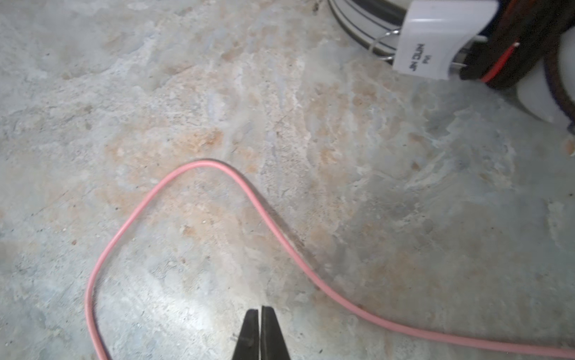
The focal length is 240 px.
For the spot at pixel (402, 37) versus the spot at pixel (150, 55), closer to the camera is the spot at pixel (402, 37).
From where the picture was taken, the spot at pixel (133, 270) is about 15.4 cm away.
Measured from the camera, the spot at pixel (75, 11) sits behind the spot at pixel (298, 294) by 2.8 cm.
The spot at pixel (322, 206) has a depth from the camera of 16.0 cm.
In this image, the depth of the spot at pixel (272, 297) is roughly 15.2 cm.
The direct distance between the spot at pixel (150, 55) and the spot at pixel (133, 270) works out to 15.1 cm.
